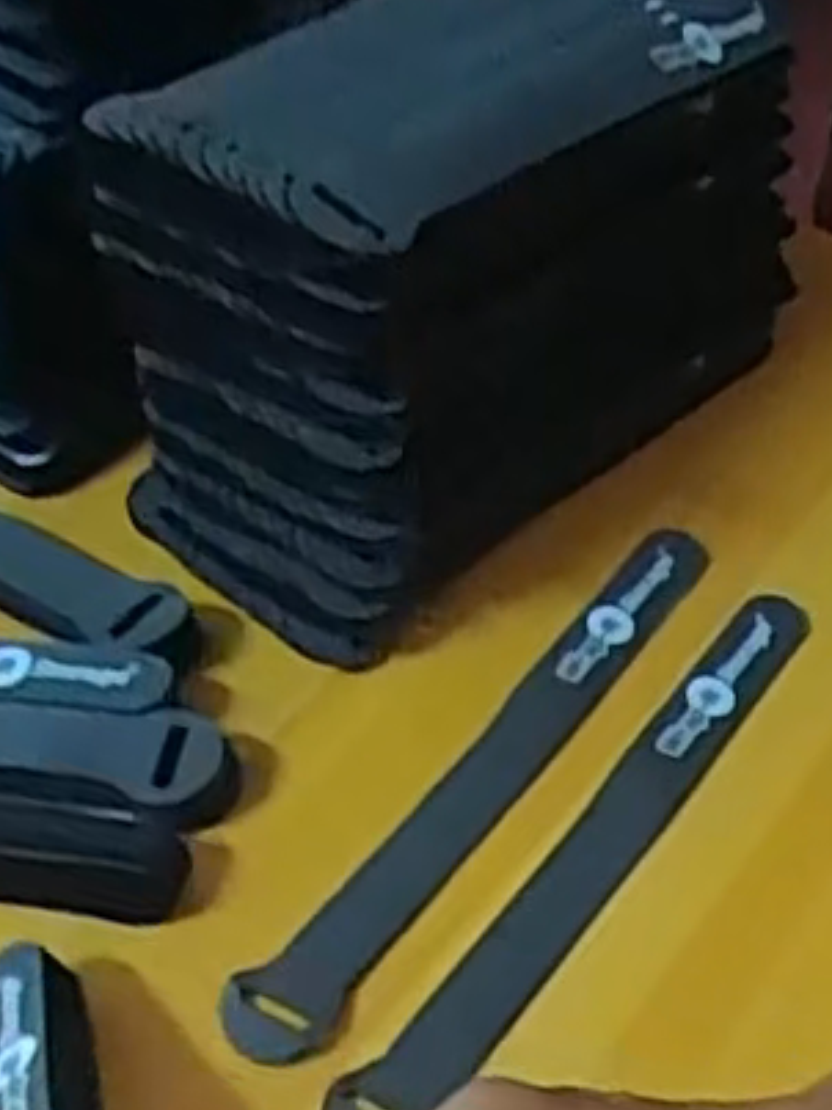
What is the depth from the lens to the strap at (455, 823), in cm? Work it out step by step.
Edge pixels: (708, 556), (239, 1056)
True size across the view: about 17.4 cm
Apparent size = sqrt((708 - 239)^2 + (1056 - 556)^2) = 686 px
Focal length: about 1660 px
Depth = focal length * true size / apparent size = 1660 * 17.4 / 686 = 42.1 cm
